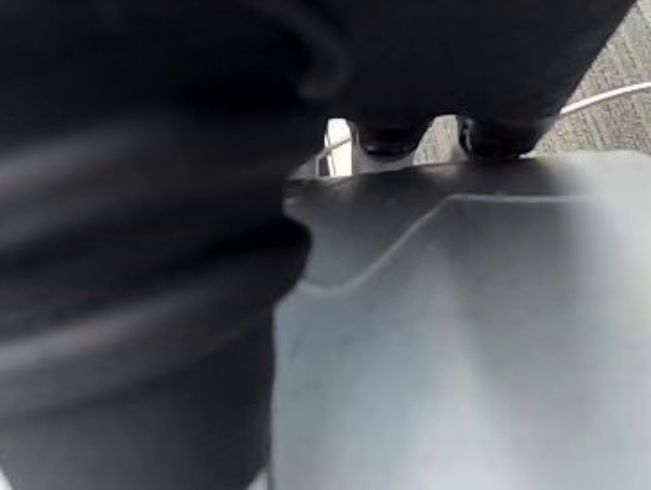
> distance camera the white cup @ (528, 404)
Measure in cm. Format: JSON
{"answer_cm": 8.7}
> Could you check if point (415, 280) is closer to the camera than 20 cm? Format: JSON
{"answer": true}
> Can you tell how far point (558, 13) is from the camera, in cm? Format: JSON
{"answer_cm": 7.0}
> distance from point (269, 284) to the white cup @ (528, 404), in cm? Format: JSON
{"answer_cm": 5.3}
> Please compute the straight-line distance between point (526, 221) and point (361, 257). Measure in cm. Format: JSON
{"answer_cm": 3.0}
